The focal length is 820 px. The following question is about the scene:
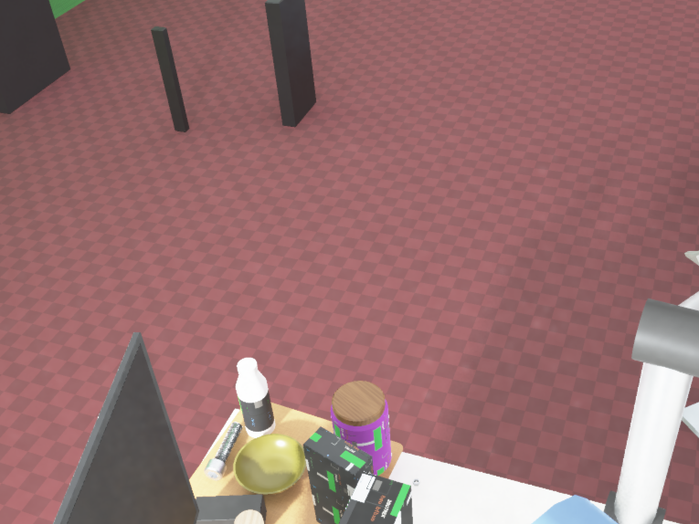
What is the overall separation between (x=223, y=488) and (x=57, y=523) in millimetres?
569

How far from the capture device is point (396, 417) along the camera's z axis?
2.23 metres

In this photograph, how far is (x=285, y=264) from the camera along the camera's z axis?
9.165ft

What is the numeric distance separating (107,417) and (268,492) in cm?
46.9

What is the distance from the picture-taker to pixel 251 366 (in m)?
1.26

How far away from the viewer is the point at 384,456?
1.24m

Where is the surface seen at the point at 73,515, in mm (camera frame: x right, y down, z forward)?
(-246, 226, 731)

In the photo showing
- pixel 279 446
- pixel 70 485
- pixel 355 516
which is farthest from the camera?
pixel 279 446

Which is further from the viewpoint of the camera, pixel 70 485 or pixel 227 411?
pixel 227 411

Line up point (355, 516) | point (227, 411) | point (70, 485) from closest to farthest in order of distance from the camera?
1. point (70, 485)
2. point (355, 516)
3. point (227, 411)

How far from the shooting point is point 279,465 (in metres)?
1.28

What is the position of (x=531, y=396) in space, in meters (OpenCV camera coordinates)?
(0.499, 0.370, 2.256)

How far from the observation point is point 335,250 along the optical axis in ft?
9.29

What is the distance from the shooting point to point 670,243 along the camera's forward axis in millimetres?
2722

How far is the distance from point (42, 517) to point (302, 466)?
1.12 m

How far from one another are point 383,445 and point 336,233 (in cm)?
173.1

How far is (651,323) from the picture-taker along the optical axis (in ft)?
2.59

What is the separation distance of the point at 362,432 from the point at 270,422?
8.15 inches

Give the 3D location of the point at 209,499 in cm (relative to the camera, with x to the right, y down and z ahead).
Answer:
(-20.4, 34.7, 119.7)

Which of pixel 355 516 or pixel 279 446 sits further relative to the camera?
pixel 279 446

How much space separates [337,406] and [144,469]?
356mm

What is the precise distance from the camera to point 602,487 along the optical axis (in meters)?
2.01
